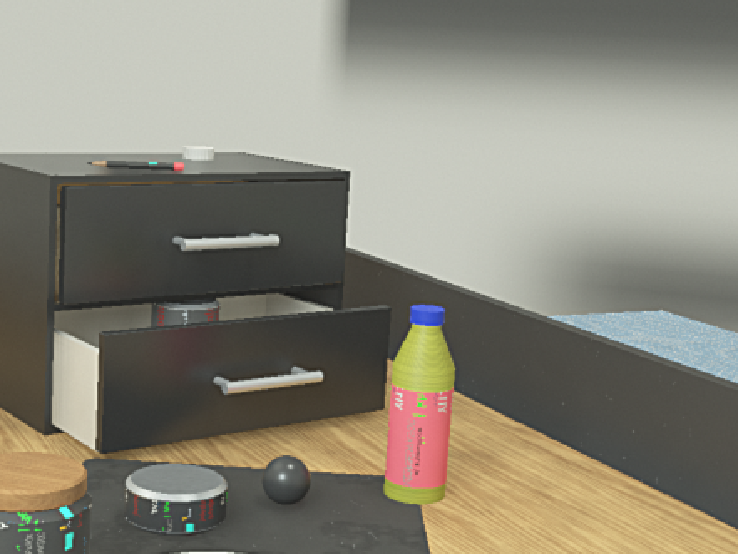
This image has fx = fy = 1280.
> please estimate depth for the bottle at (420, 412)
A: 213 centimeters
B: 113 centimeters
B
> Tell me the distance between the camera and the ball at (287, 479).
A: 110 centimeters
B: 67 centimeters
A
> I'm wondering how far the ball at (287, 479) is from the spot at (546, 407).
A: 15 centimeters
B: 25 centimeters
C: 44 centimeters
C
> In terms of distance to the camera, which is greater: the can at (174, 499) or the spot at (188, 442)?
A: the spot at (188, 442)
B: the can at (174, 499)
A
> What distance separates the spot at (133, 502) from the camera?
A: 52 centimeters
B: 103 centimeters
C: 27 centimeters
B
